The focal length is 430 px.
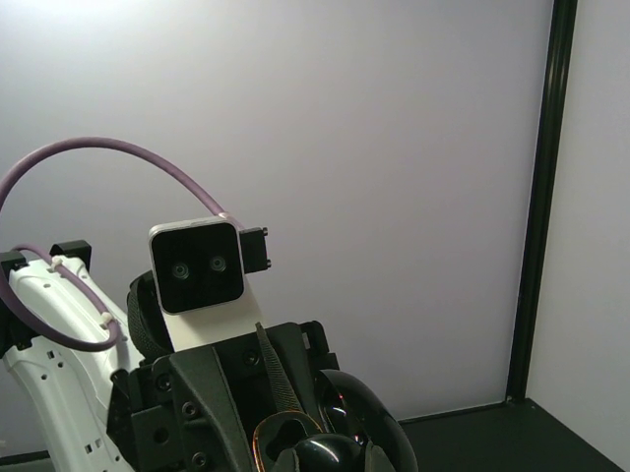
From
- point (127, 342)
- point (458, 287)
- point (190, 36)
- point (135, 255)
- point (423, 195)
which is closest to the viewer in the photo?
point (127, 342)

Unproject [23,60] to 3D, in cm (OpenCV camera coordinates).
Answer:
(-40.6, -24.5, 59.5)

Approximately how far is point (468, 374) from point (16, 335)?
0.807 meters

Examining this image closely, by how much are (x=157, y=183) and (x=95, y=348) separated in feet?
1.264

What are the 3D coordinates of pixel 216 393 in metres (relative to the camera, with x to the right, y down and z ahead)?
(-0.038, 0.060, 0.163)

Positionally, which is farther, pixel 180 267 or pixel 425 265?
pixel 425 265

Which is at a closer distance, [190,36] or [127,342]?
[127,342]

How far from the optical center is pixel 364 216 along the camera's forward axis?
769 millimetres

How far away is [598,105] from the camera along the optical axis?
0.722 meters

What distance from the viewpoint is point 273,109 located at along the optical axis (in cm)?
69.1

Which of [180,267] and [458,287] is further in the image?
[458,287]

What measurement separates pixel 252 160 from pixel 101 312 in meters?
0.383

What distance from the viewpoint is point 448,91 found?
0.762m

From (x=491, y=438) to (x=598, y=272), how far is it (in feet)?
1.160

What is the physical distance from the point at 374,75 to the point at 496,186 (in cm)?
32.8

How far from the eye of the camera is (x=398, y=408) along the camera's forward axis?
86.4cm

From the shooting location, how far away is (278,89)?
686 millimetres

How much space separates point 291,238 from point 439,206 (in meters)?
0.289

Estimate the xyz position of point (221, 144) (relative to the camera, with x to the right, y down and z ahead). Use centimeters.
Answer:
(-14.8, -14.7, 68.3)

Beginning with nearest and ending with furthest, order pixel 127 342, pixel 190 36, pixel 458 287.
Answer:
pixel 127 342, pixel 190 36, pixel 458 287

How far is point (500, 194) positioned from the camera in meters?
0.834

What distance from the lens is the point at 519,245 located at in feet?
2.857

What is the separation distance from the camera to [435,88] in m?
0.754
